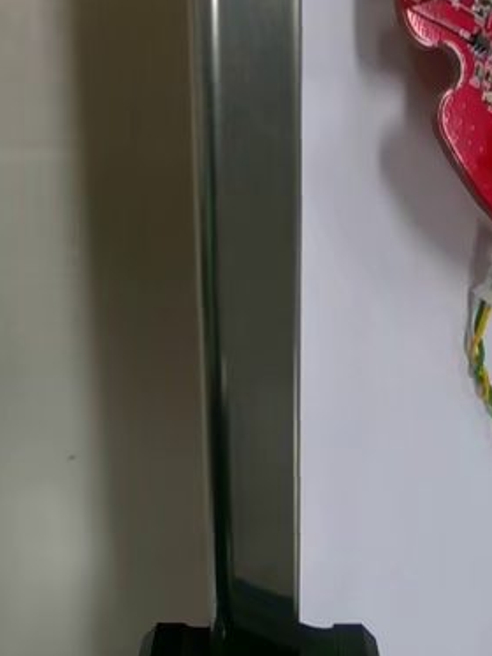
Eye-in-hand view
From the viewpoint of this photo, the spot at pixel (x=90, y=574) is 127 mm away.
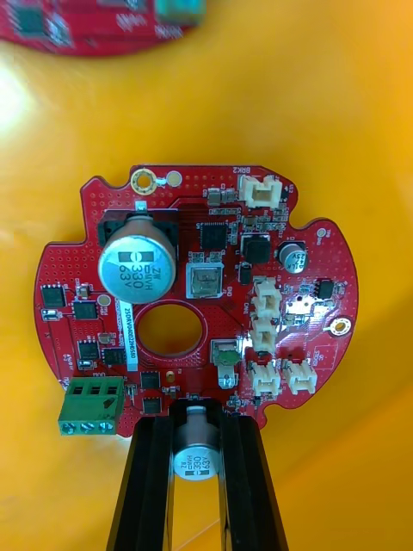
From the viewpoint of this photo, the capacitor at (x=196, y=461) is 96 mm away.
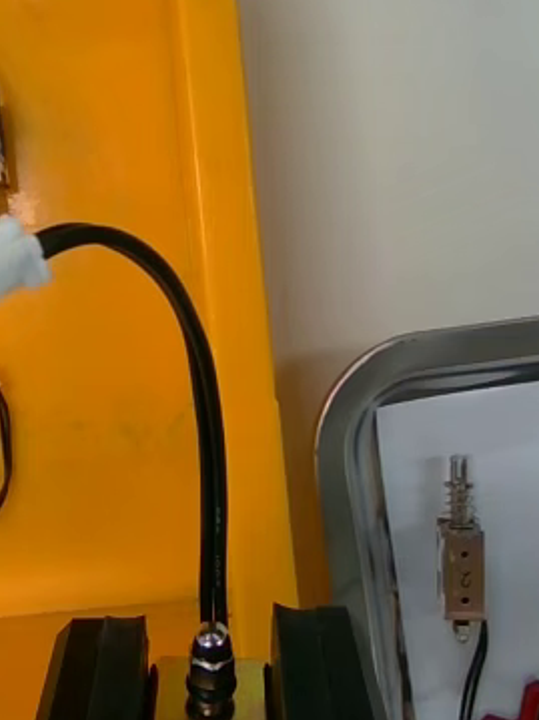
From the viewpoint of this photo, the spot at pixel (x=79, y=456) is 275 mm away.
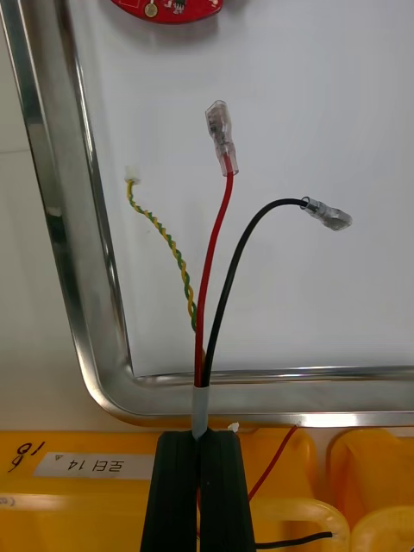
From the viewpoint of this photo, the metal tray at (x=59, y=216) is 183 mm away.
